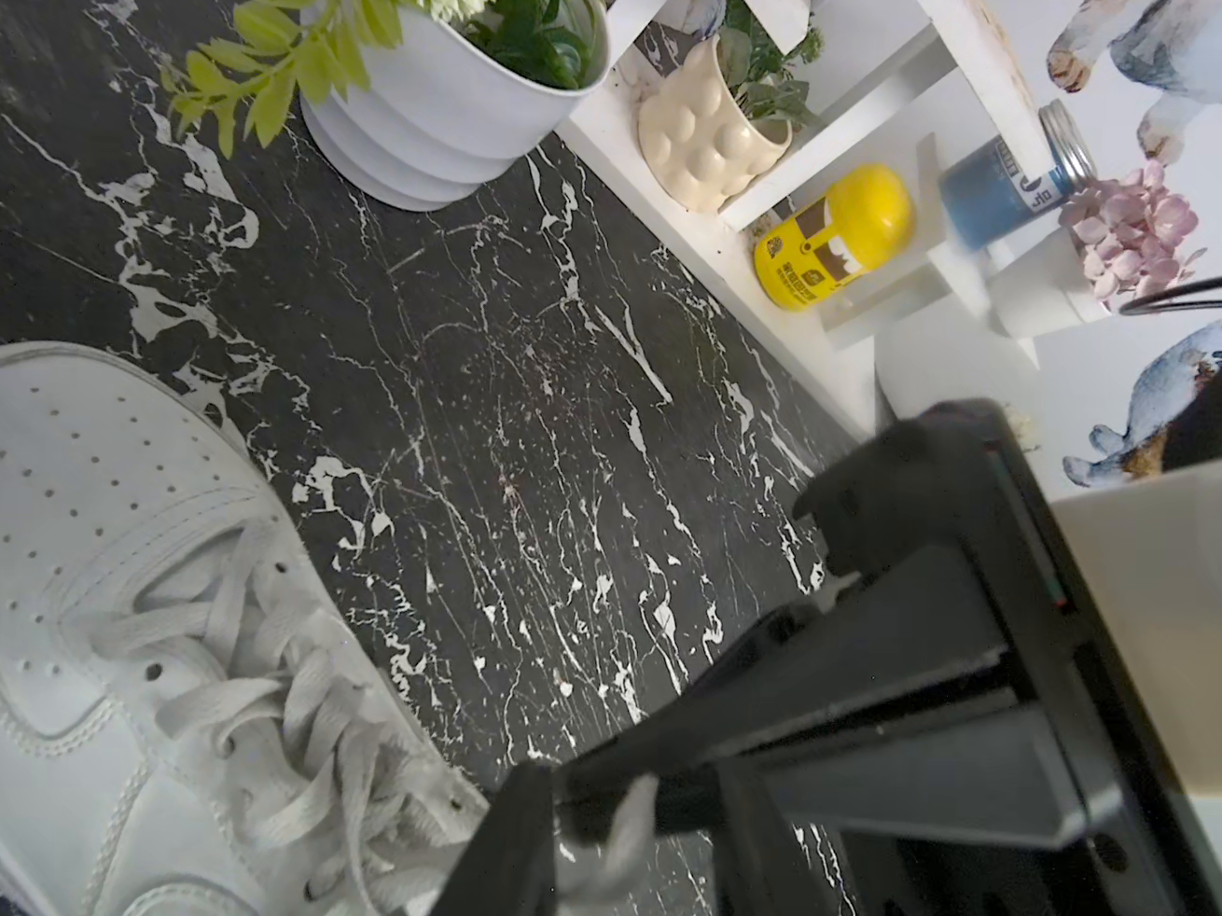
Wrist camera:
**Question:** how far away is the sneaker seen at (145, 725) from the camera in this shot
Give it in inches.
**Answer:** about 6.0 inches

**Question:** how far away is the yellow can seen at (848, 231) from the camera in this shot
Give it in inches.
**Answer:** about 19.1 inches

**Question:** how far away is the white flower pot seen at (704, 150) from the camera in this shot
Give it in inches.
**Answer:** about 17.9 inches

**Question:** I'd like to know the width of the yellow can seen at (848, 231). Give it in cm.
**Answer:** about 6.6 centimetres

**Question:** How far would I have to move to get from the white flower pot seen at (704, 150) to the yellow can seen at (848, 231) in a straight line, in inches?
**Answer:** about 5.0 inches

